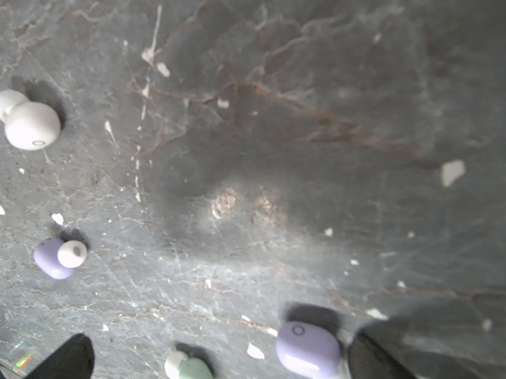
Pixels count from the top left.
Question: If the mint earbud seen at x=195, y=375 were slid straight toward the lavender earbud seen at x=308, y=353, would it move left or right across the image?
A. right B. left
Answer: A

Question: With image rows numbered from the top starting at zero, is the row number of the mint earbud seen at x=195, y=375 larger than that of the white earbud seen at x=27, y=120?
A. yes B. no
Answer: A

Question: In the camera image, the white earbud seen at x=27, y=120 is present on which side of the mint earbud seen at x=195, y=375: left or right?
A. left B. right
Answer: A

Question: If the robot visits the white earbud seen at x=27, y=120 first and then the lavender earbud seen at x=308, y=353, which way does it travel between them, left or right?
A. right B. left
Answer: A

